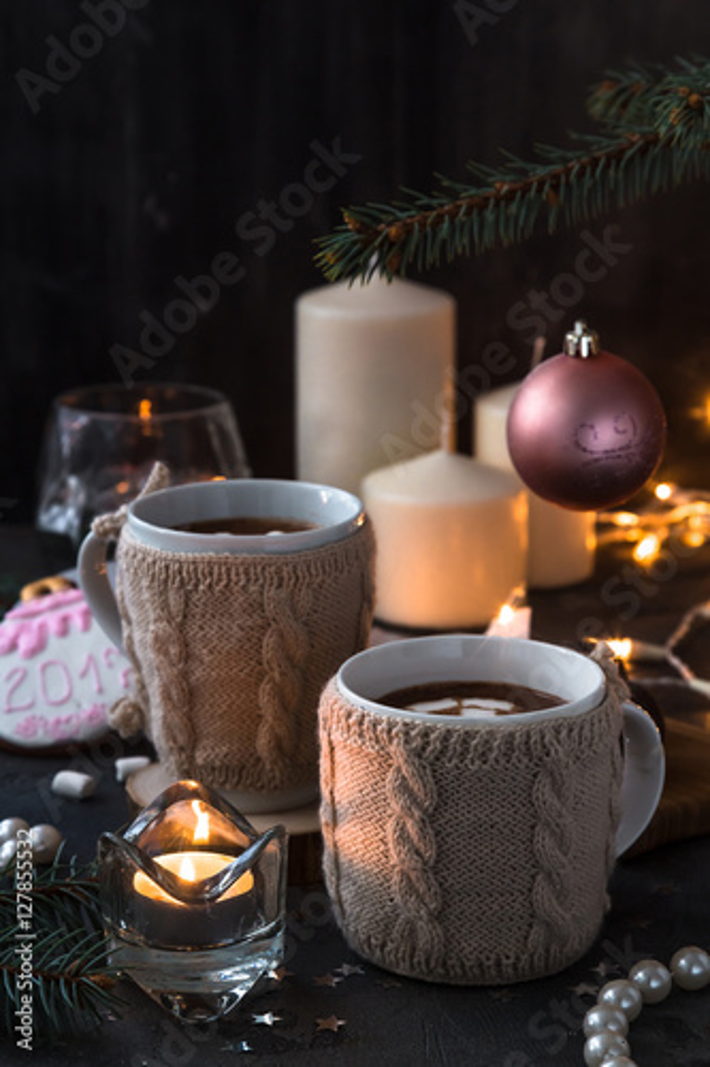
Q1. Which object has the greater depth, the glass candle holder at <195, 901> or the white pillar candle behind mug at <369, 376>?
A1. The white pillar candle behind mug.

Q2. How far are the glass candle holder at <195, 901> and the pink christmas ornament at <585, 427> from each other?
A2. Around 8.8 inches.

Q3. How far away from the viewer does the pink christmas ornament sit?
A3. Around 33.9 inches.

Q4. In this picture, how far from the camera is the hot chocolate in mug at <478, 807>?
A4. Around 29.7 inches.

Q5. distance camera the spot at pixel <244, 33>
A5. Around 49.3 inches.

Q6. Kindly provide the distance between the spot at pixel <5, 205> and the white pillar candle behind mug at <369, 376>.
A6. Around 8.3 inches.

